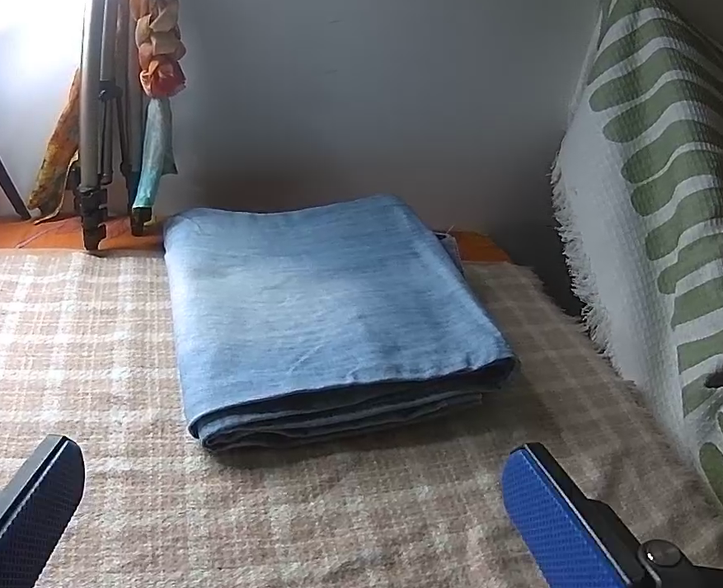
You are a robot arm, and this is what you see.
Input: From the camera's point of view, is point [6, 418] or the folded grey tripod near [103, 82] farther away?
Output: The folded grey tripod near [103, 82] is more distant.
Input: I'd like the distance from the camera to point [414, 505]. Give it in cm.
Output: The camera is 30.3 centimetres from point [414, 505].
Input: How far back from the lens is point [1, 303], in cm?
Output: Close to 34.1 centimetres.
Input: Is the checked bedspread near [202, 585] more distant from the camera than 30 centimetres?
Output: no
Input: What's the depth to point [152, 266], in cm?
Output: Maybe 43.9 centimetres.
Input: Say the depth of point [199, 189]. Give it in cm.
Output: Around 56.8 centimetres.
